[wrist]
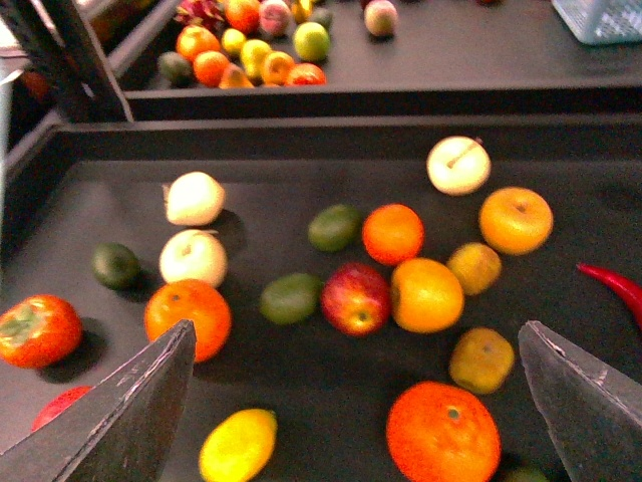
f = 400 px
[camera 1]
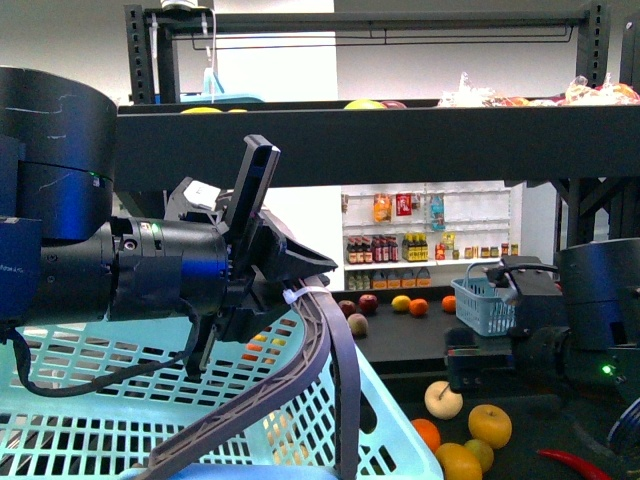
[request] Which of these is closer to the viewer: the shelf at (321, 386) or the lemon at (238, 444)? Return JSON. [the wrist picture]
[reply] {"answer": "lemon"}
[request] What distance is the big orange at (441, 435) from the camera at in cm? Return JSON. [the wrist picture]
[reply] {"answer_cm": 33.2}
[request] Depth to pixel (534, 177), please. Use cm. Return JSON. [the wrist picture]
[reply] {"answer_cm": 63.4}
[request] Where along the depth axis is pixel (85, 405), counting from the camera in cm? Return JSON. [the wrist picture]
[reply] {"answer_cm": 6.9}
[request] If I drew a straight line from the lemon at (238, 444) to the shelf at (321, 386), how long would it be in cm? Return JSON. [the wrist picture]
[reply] {"answer_cm": 11.2}
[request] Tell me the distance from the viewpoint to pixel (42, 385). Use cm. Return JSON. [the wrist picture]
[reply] {"answer_cm": 48.5}
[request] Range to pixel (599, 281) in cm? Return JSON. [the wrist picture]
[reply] {"answer_cm": 50.3}
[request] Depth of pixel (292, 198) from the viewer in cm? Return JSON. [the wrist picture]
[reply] {"answer_cm": 65.4}
